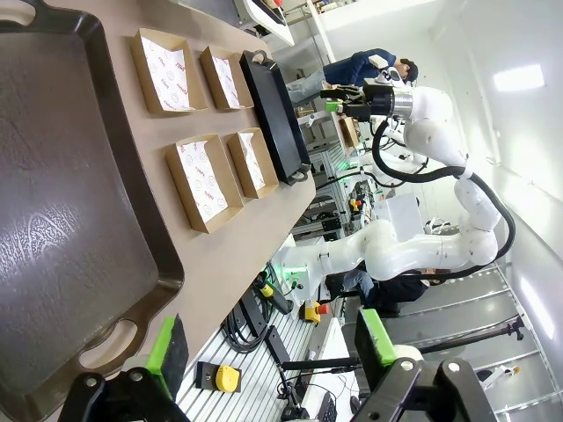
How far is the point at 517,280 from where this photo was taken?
3246 mm

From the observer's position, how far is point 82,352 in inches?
9.91

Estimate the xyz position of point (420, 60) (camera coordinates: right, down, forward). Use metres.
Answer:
(1.987, -2.207, 3.865)

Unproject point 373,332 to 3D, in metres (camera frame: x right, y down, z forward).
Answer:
(0.034, 0.043, 0.106)

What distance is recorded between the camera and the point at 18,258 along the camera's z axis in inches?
8.42

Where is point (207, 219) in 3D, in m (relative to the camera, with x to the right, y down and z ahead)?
(-0.120, 0.007, 0.510)

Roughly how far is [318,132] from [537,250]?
279.2 centimetres

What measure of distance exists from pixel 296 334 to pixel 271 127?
28.01 inches

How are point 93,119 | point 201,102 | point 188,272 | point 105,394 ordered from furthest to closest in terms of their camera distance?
point 201,102 → point 188,272 → point 93,119 → point 105,394

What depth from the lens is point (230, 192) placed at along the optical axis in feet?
1.88

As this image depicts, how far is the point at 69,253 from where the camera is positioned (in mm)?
268

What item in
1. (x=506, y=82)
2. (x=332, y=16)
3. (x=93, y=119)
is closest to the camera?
(x=93, y=119)

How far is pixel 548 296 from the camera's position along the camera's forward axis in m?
2.49

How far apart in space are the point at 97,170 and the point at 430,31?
4766mm

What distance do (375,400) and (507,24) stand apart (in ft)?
11.54

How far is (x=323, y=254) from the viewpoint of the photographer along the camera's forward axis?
3.453 ft

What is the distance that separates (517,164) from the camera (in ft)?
9.31

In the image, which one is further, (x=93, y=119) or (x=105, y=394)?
(x=93, y=119)

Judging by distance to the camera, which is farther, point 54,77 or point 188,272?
point 188,272

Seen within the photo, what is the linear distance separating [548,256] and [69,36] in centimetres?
382.9

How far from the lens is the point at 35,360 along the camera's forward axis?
201 mm

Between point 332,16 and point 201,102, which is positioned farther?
point 332,16

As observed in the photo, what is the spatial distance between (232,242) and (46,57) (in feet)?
1.40
